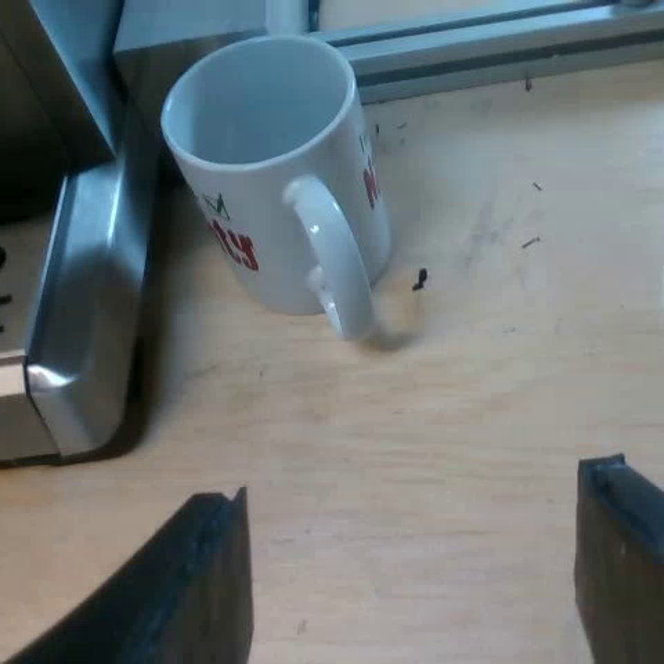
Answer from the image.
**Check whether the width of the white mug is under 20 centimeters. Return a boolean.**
True

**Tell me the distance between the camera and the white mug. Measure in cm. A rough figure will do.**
32 centimeters.

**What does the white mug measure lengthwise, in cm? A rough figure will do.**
12 centimeters.

